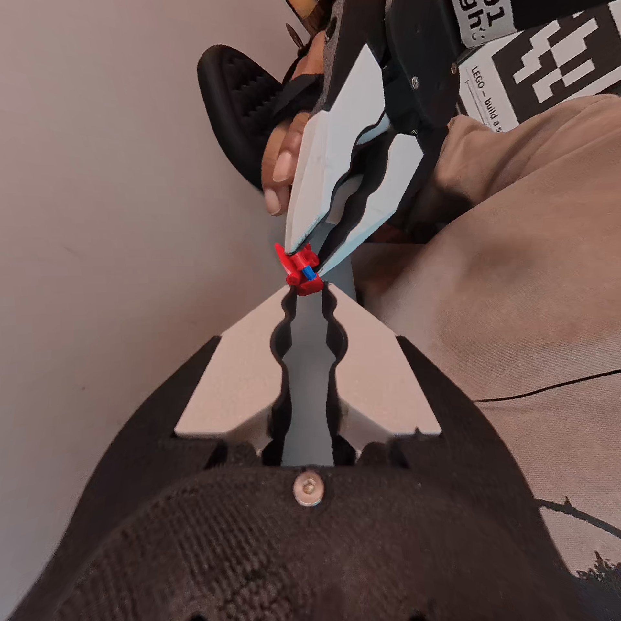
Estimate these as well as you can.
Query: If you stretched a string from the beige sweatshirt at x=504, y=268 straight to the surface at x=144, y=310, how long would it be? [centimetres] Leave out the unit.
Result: 22.7
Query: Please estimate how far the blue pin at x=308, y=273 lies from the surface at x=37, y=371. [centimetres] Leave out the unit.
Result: 10.8
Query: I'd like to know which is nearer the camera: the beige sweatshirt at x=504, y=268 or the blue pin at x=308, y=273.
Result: blue pin
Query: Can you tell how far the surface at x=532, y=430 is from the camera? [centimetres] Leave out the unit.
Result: 15.4
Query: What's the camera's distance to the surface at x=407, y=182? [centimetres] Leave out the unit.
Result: 15.5
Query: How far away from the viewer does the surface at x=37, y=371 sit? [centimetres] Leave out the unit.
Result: 8.6
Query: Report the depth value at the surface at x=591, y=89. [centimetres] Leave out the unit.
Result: 46.4
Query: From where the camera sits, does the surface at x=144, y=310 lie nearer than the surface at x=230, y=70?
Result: Yes.
